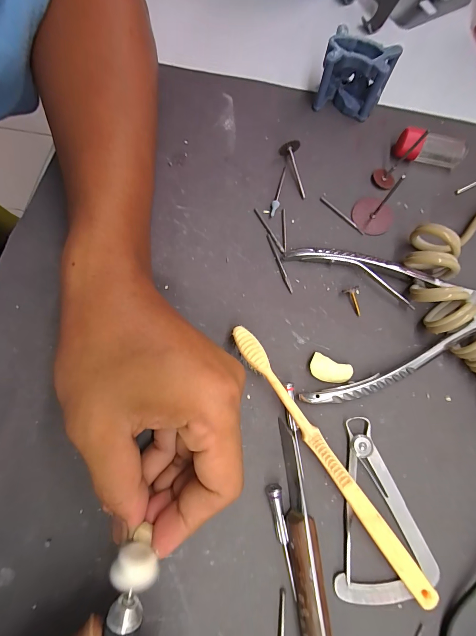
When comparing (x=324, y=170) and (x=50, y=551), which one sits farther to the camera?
(x=324, y=170)

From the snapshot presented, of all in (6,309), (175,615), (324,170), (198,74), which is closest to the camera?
(175,615)

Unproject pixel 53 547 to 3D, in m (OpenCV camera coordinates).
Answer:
(-0.110, 0.136, 0.172)

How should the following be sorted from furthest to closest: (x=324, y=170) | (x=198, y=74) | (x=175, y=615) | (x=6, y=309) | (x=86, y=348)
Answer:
(x=198, y=74) > (x=324, y=170) > (x=6, y=309) > (x=175, y=615) > (x=86, y=348)

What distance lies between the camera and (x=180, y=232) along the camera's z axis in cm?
22.4

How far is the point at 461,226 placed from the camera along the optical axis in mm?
228

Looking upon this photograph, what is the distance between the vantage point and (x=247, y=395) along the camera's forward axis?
19.3 centimetres

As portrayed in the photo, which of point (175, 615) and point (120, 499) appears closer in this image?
point (120, 499)

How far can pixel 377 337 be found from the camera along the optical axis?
0.200 m

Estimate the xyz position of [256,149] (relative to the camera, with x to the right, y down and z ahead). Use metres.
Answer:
(0.016, -0.141, 0.242)

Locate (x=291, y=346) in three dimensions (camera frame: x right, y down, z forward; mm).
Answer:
(37, 20, 199)

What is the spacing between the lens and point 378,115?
0.840 ft

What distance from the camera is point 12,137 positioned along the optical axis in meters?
1.279

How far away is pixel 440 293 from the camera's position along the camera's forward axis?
0.184 meters

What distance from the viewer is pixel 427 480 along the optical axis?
0.598ft

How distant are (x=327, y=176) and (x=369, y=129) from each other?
6.0 centimetres

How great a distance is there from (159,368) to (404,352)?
0.164 meters

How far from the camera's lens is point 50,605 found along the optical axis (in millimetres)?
164

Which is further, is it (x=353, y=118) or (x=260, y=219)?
(x=353, y=118)

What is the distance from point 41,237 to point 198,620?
270 millimetres

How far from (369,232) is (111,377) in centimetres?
20.6

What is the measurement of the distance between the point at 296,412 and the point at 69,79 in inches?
9.54

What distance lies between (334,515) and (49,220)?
28.3cm
